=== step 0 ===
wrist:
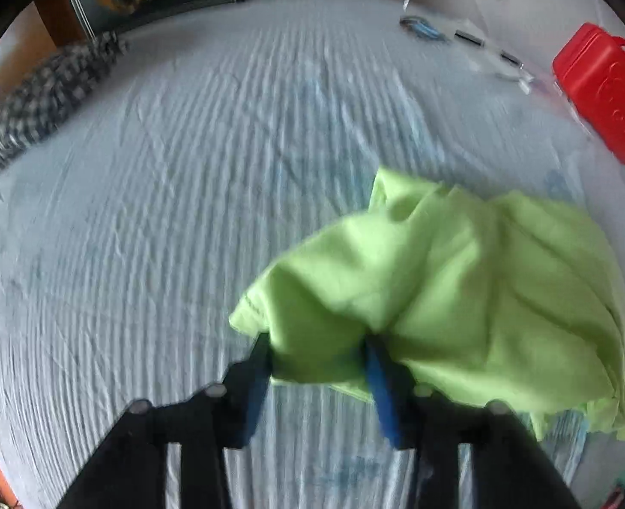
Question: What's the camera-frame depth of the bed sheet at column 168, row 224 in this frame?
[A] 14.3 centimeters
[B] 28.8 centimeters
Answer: [A] 14.3 centimeters

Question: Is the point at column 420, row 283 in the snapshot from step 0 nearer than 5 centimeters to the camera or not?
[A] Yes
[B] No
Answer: [B] No

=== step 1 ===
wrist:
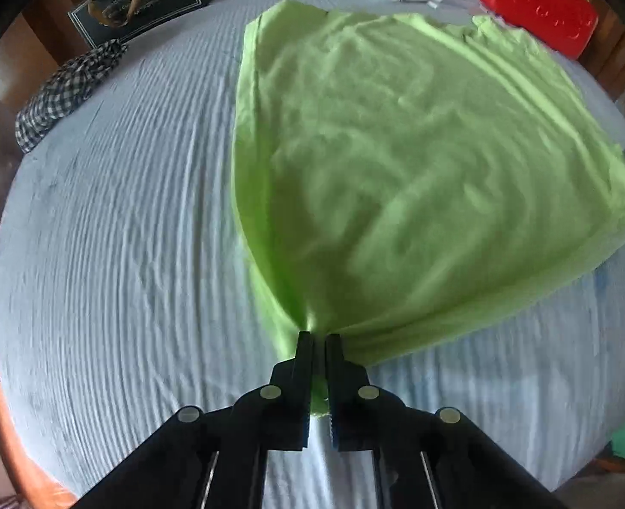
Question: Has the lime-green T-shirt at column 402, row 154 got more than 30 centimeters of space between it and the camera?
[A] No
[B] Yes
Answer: [A] No

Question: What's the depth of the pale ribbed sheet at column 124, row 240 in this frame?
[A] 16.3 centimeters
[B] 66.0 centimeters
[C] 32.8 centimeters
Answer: [A] 16.3 centimeters

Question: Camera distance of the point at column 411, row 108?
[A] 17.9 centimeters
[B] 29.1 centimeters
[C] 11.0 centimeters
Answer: [A] 17.9 centimeters

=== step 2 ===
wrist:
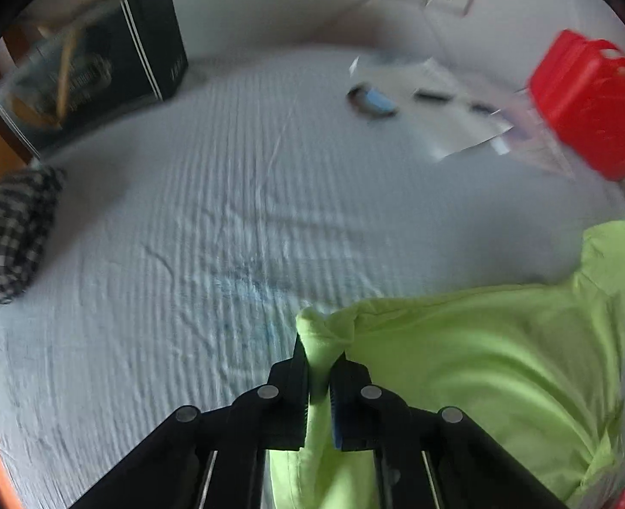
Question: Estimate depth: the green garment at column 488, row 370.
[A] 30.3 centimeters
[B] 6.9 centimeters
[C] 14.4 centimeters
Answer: [C] 14.4 centimeters

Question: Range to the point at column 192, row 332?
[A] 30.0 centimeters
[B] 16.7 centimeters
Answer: [B] 16.7 centimeters

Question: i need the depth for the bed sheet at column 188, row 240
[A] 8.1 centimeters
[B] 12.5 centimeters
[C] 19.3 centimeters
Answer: [C] 19.3 centimeters

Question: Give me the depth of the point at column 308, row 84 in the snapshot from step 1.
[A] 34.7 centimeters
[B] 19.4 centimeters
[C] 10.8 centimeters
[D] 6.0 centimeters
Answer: [B] 19.4 centimeters

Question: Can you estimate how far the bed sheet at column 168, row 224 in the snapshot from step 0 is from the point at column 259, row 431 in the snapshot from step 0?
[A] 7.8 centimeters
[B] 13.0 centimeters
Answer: [B] 13.0 centimeters

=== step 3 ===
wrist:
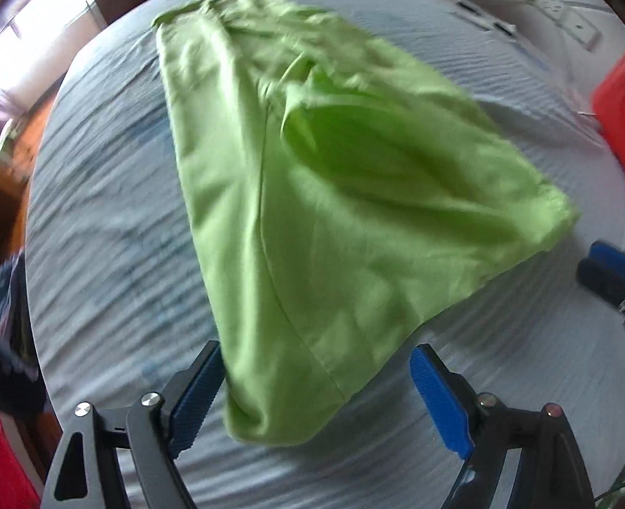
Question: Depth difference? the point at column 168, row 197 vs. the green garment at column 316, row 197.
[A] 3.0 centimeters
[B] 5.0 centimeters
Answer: [A] 3.0 centimeters

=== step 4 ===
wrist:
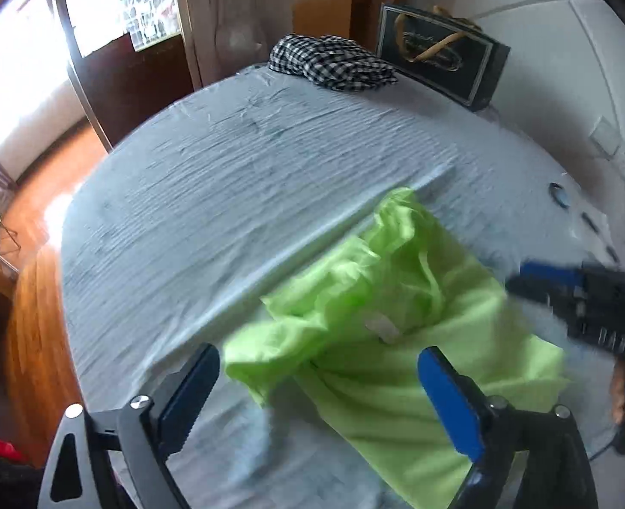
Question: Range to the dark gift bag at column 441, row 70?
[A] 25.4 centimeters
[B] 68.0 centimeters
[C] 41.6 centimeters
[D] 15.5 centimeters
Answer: [C] 41.6 centimeters

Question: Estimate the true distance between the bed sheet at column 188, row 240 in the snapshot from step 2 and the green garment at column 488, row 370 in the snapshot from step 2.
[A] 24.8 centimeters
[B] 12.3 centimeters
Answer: [A] 24.8 centimeters

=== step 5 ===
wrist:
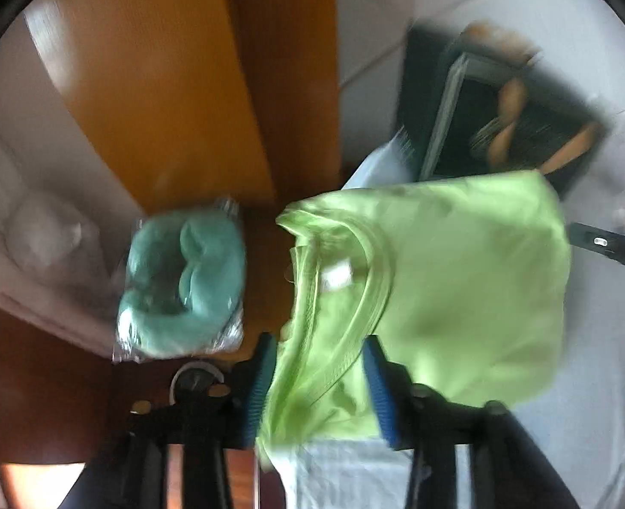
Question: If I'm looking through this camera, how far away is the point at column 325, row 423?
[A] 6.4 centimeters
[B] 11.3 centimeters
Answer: [B] 11.3 centimeters

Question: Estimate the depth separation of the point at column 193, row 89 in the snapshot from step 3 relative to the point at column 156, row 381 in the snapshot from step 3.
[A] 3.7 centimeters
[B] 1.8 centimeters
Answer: [A] 3.7 centimeters

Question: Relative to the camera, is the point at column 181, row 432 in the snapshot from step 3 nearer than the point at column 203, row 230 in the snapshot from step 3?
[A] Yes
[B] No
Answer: [A] Yes

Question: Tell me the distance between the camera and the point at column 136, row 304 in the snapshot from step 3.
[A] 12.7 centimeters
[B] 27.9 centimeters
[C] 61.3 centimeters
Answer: [A] 12.7 centimeters

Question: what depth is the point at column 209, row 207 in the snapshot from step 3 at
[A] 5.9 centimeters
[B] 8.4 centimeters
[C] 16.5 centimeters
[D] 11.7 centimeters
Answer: [D] 11.7 centimeters

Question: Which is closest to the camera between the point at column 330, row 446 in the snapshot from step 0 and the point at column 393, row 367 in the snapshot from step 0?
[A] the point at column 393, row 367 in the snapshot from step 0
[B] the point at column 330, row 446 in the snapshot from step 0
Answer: [A] the point at column 393, row 367 in the snapshot from step 0

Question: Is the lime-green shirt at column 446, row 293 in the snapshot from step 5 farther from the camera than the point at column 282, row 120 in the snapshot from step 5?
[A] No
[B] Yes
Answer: [A] No

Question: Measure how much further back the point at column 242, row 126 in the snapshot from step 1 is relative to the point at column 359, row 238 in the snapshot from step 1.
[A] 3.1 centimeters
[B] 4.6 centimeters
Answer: [A] 3.1 centimeters

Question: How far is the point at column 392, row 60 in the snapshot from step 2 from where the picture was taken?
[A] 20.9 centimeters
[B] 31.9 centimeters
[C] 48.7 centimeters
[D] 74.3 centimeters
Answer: [B] 31.9 centimeters

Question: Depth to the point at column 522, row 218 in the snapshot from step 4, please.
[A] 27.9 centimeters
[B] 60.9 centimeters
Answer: [A] 27.9 centimeters

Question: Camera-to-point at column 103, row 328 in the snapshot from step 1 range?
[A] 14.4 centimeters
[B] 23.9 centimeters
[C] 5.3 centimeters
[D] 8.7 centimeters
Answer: [A] 14.4 centimeters

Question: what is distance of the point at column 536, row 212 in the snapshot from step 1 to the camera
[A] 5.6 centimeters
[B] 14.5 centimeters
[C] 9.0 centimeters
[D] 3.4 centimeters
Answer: [B] 14.5 centimeters

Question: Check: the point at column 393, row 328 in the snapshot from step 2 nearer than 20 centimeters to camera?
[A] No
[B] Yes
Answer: [B] Yes

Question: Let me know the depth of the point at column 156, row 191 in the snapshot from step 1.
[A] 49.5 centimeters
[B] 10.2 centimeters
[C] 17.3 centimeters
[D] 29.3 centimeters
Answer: [C] 17.3 centimeters

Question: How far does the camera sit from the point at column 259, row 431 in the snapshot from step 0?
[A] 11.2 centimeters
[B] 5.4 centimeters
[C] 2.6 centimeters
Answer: [A] 11.2 centimeters

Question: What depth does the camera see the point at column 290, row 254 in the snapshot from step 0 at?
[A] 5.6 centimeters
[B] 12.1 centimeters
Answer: [B] 12.1 centimeters

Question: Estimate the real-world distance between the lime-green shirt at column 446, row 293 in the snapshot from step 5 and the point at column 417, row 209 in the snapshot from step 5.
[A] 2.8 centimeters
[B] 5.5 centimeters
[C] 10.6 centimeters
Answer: [B] 5.5 centimeters

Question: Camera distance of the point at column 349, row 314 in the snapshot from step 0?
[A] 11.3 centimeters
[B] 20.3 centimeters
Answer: [A] 11.3 centimeters

